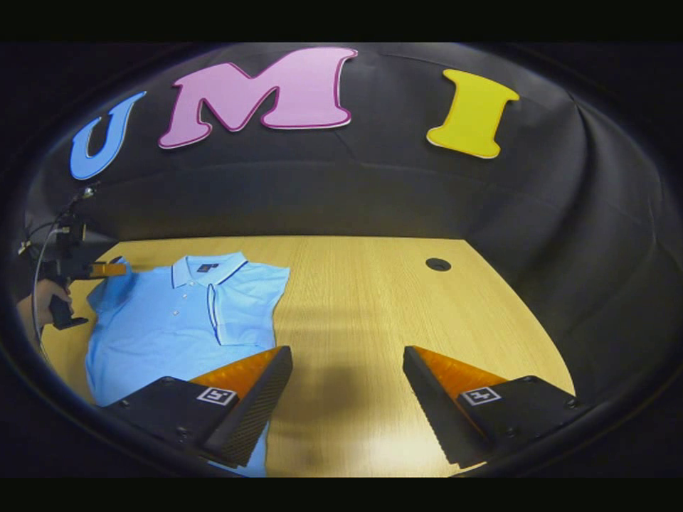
> I'd like to know the distance between the surface at (404, 300) and the surface at (428, 326).
[A] 7 cm
[B] 3 cm
[C] 1 cm
[A] 7 cm
> what's the real distance the surface at (499, 257) to the surface at (353, 294)
[A] 35 cm
[B] 87 cm
[C] 55 cm
[C] 55 cm
> How far is the surface at (404, 300) from where the picture was taken?
[A] 54 cm
[B] 36 cm
[C] 24 cm
[B] 36 cm
> If I drew a straight line from the surface at (220, 150) to the surface at (267, 109), how long would it be?
[A] 9 cm
[B] 27 cm
[C] 13 cm
[D] 19 cm
[C] 13 cm
> Compared with the surface at (499, 257), is the surface at (353, 294) closer to the camera?
[A] No
[B] Yes
[B] Yes
> Taking the surface at (267, 109) as the closer one, how much farther is the surface at (330, 212)?
[A] 41 cm
[B] 196 cm
[C] 19 cm
[D] 89 cm
[C] 19 cm
> How far away from the viewer does the surface at (220, 150) sit?
[A] 36 cm
[B] 68 cm
[A] 36 cm
